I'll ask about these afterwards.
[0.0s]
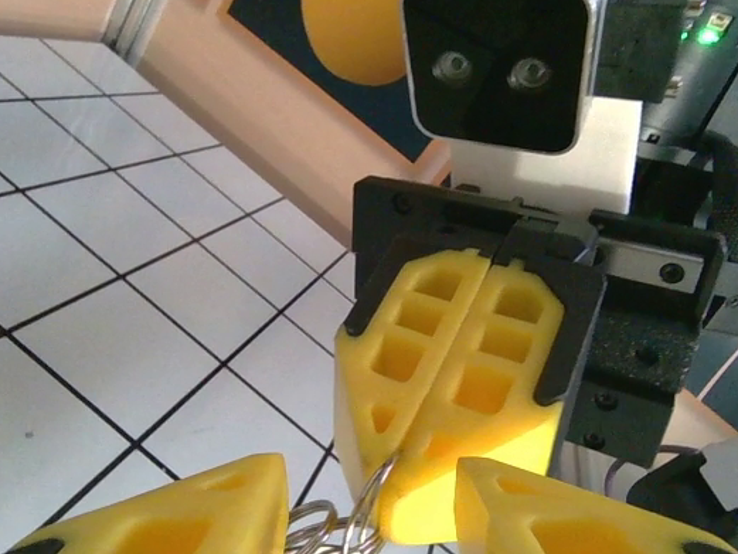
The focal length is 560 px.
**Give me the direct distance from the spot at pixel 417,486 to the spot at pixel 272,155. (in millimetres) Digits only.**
689

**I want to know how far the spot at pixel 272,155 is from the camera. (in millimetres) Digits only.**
747

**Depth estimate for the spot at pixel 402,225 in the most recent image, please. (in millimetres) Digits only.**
169

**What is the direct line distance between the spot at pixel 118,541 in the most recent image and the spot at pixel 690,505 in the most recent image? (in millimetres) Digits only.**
438

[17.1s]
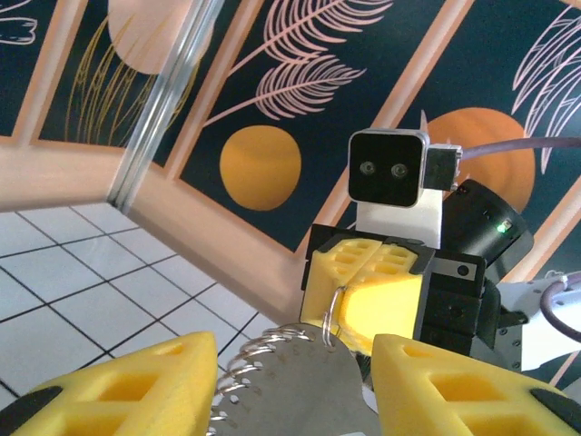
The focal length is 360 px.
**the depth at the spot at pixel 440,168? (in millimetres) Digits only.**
198

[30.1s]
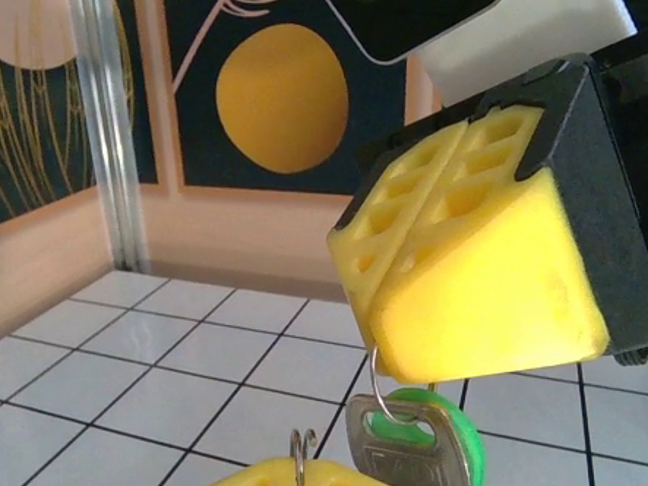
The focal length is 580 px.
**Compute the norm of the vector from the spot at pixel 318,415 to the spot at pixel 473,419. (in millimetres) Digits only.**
132

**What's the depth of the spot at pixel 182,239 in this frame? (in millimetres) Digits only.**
844

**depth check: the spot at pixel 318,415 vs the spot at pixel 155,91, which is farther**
spot at pixel 155,91

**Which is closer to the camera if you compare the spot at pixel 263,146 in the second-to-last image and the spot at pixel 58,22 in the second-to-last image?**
spot at pixel 58,22 in the second-to-last image

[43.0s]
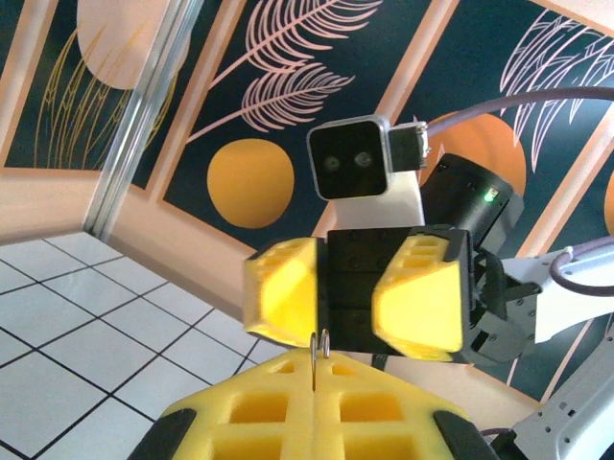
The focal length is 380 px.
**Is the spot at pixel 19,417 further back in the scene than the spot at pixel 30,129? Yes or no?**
no

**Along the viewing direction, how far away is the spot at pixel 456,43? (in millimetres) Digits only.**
661

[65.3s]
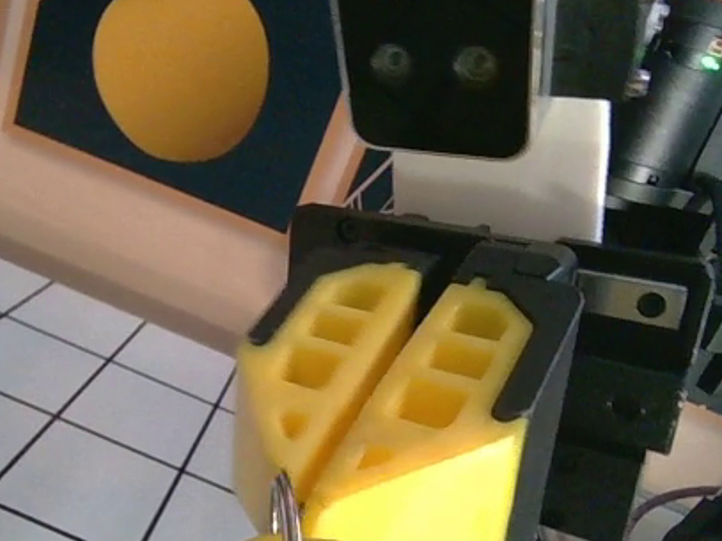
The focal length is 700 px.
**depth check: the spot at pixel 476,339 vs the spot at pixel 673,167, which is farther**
spot at pixel 673,167

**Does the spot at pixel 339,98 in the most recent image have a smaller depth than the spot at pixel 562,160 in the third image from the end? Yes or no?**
no

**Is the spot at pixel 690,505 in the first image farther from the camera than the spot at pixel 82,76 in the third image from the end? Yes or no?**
no

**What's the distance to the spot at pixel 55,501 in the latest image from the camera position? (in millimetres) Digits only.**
411

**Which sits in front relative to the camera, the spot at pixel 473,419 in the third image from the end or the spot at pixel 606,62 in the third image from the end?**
spot at pixel 606,62 in the third image from the end

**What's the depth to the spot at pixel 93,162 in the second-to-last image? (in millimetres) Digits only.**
715

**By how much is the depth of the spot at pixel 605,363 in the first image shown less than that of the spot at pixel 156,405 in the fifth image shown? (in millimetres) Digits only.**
391

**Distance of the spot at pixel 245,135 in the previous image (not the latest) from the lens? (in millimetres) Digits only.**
738

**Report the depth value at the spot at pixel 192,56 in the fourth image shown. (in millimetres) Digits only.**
730

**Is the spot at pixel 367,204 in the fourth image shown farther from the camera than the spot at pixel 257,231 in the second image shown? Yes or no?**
no

